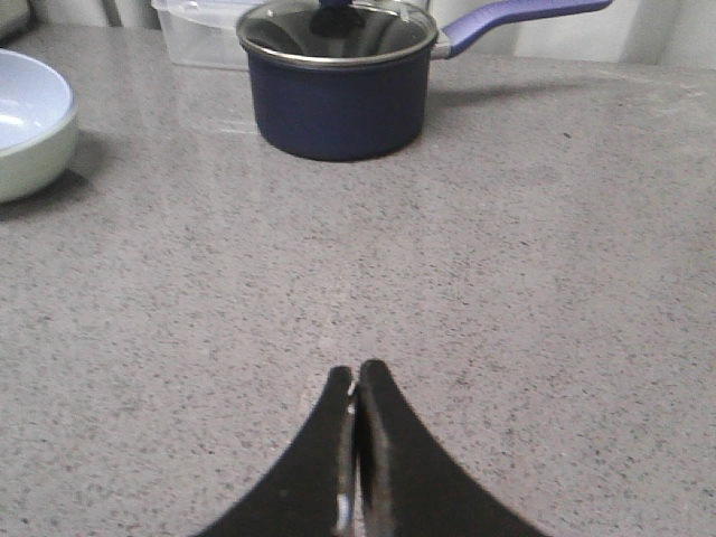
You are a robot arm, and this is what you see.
closest between the point at (470, 263) and the point at (605, 185): the point at (470, 263)
further back: the point at (458, 437) or the point at (57, 269): the point at (57, 269)
closest between the point at (424, 88) and the point at (553, 395): the point at (553, 395)
camera depth of the point at (507, 177): 45.3 centimeters
real distance the point at (57, 269) to the point at (553, 395): 31.6 centimeters
the point at (424, 88)–the point at (458, 437) distance: 30.9 centimeters
